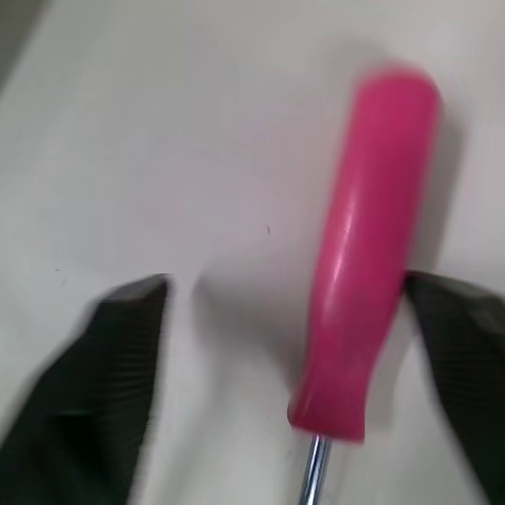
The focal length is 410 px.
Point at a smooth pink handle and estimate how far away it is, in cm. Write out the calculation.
Location: (357, 286)
Opposite edges: (322, 435), (406, 70)
Span in the image = sqrt((406 - 322)**2 + (435 - 70)**2) = 375 px
Real span ~ 8.4 cm
Depth = focal length * real span / span in the image = 410 * 8.4 / 375 = 9.2 cm
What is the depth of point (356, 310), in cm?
9.0
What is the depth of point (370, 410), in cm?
9.9
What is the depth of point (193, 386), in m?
0.11
